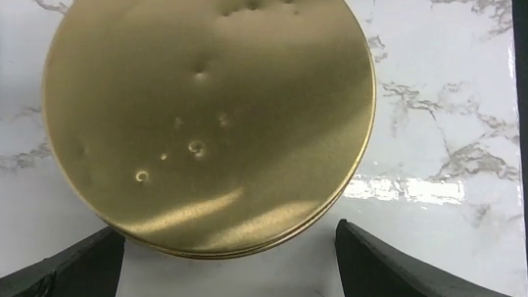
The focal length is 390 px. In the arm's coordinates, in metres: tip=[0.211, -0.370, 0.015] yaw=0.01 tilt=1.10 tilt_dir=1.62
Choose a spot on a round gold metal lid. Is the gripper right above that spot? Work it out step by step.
Round gold metal lid: pixel (209, 90)
Spot straight below the gripper: (228, 233)
Gap right in the image ≈ 0.000 m
Gap up in the image ≈ 0.028 m
Image right, in the arm's axes = (cos(yaw), sin(yaw)) = (cos(0.01), sin(0.01)) = (1.000, 0.010)
Image up, in the arm's axes = (-sin(yaw), cos(yaw)) = (-0.010, 1.000)
Move = gap right · image right + gap up · image up = 0.000 · (1.000, 0.010) + 0.028 · (-0.010, 1.000) = (0.000, 0.028) m
Goal = tip + move = (0.211, -0.370) + (0.000, 0.028) = (0.211, -0.342) m
Length of the move = √(0.000² + 0.028²) = 0.028 m
Lined up (within 0.02 m)? 0.028 ≥ 0.02, so no
